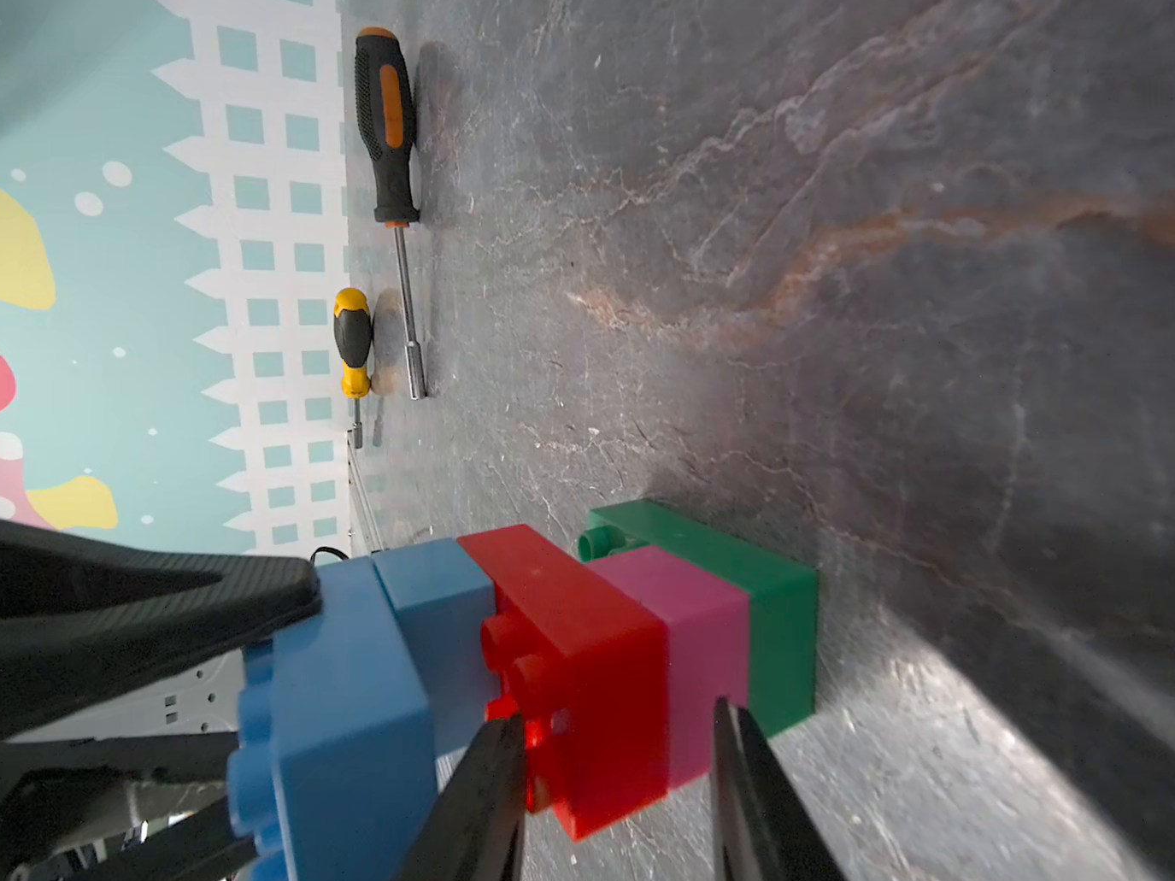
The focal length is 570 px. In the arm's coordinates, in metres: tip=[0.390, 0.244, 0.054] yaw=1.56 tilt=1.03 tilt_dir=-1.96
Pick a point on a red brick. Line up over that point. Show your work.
Red brick: pixel (584, 636)
Spot straight below the gripper: (640, 772)
Error right in the image ≈ -0.009 m
Error up in the image ≈ 0.020 m
Image right, in the arm's axes = (cos(yaw), sin(yaw)) = (cos(1.56), sin(1.56)) = (0.011, 1.000)
Image up, in the arm's axes = (-sin(yaw), cos(yaw)) = (-1.000, 0.011)
Move = error right * image right + error up * image up = -0.009 * (0.011, 1.000) + 0.020 * (-1.000, 0.011) = (-0.020, -0.009) m
Target = tip + move = (0.390, 0.244) + (-0.020, -0.009) = (0.370, 0.235) m
Length of the move = sqrt((-0.020)^2 + (-0.009)^2) = 0.022 m
Lined up already (within 0.02 m)? 0.022 >= 0.02, so no
